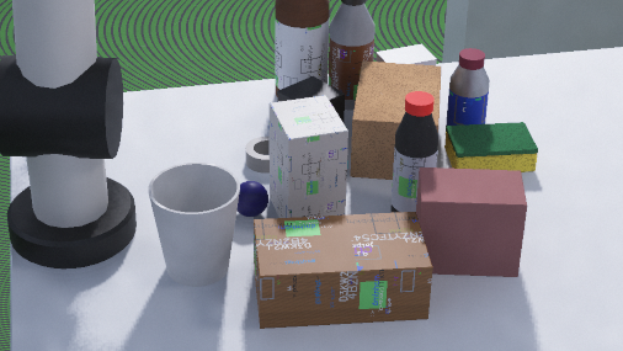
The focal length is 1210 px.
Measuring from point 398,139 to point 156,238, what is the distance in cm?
27.9

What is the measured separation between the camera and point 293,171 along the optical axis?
1261 millimetres

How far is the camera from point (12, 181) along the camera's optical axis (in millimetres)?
1386

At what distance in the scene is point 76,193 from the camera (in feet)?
4.051

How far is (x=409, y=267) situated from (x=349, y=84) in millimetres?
407

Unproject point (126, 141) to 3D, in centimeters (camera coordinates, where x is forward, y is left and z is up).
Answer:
(146.1, 22.4, 4.2)

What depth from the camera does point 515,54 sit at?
2795 millimetres

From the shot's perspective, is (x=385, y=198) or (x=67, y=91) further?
(x=385, y=198)

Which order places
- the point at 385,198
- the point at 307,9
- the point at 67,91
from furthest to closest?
1. the point at 307,9
2. the point at 385,198
3. the point at 67,91

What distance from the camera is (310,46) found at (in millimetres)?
1493

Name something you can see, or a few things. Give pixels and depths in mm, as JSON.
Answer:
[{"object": "box", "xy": [307, 158], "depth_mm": 1256}, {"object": "sponge", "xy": [491, 147], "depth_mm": 1402}, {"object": "bottle", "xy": [468, 90], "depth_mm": 1422}]

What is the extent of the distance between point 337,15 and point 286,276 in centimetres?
44.5

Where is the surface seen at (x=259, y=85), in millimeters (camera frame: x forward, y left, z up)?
(1579, 68, 117)

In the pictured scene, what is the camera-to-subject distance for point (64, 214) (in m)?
1.246

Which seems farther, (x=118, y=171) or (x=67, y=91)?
(x=118, y=171)

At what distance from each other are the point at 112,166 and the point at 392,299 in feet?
1.351

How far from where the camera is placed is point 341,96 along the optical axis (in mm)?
1448

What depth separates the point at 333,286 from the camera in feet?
3.807
